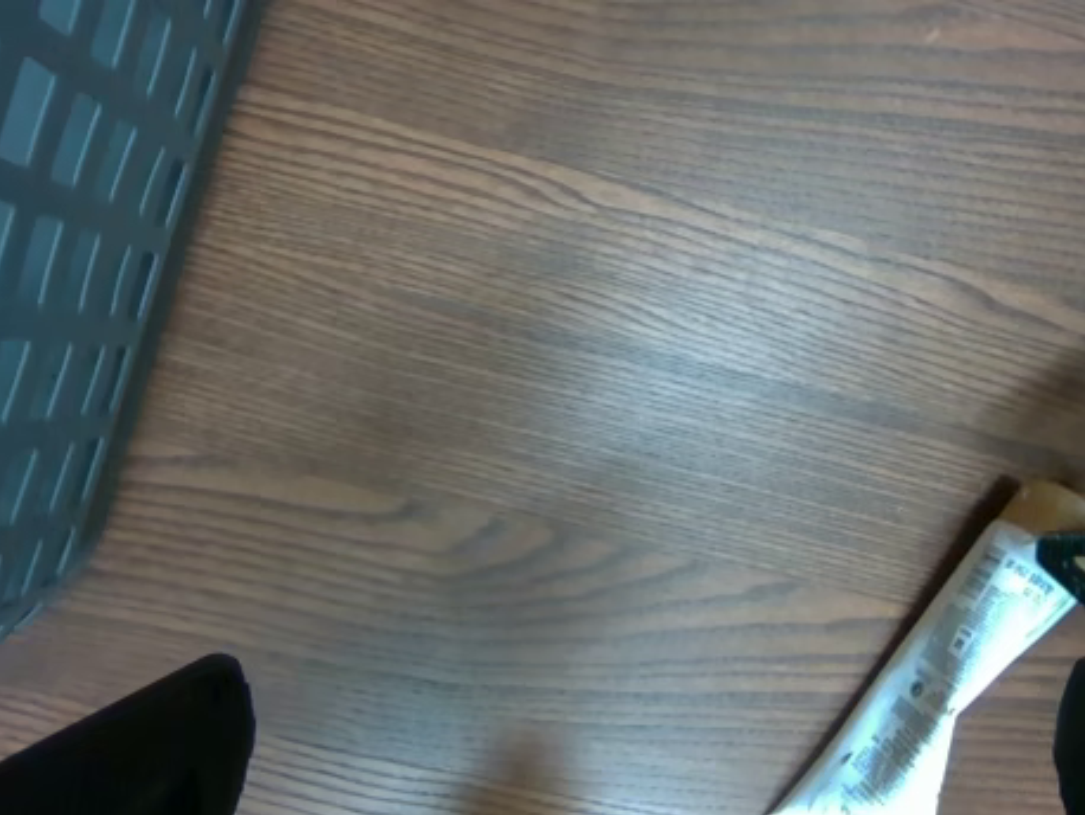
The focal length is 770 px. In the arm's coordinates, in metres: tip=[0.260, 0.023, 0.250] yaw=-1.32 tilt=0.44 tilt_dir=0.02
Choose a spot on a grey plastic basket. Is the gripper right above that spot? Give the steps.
Grey plastic basket: pixel (58, 98)
Spot straight below the gripper: (579, 488)
Gap right in the image ≈ -0.141 m
Gap up in the image ≈ 0.117 m
Image right, in the arm's axes = (cos(yaw), sin(yaw)) = (cos(-1.32), sin(-1.32)) = (0.248, -0.969)
Image up, in the arm's axes = (-sin(yaw), cos(yaw)) = (0.969, 0.248)
Move = gap right · image right + gap up · image up = -0.141 · (0.248, -0.969) + 0.117 · (0.969, 0.248) = (0.078, 0.166) m
Target = tip + move = (0.260, 0.023) + (0.078, 0.166) = (0.338, 0.189) m
Distance to move = √(0.078² + 0.166²) = 0.183 m
Lined up (within 0.02 m)? 0.183 ≥ 0.02, so no
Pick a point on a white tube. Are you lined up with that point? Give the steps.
White tube: pixel (863, 801)
Spot straight below the gripper: (579, 488)
Gap right in the image ≈ 0.129 m
Gap up in the image ≈ -0.144 m
Image right, in the arm's axes = (cos(yaw), sin(yaw)) = (cos(-1.32), sin(-1.32)) = (0.248, -0.969)
Image up, in the arm's axes = (-sin(yaw), cos(yaw)) = (0.969, 0.248)
Move = gap right · image right + gap up · image up = 0.129 · (0.248, -0.969) + (-0.144) · (0.969, 0.248) = (-0.108, -0.161) m
Target = tip + move = (0.260, 0.023) + (-0.108, -0.161) = (0.152, -0.138) m
Distance to move = √((-0.108)² + (-0.161)²) = 0.194 m
Lined up (within 0.02 m)? 0.194 ≥ 0.02, so no
